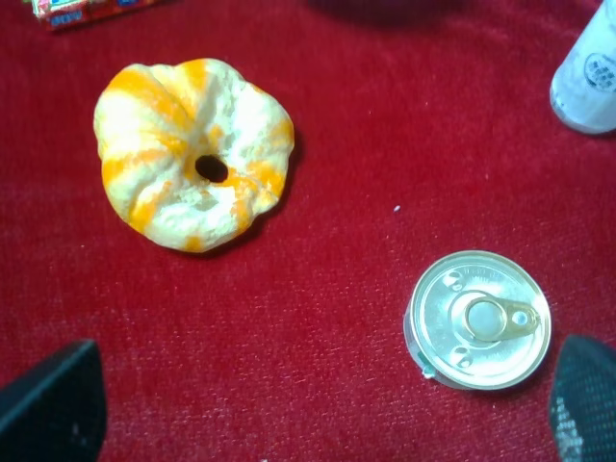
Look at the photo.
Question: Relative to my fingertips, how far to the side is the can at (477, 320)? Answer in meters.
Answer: Centering the tool tip on the can at (477, 320) calls for a sideways translation of 0.075 meters right.

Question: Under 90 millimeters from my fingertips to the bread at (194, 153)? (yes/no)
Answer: No

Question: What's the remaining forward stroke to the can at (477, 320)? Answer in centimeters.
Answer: Looking down the gripper's axis, the fingertips are behind the can at (477, 320) by 13.5 centimeters.

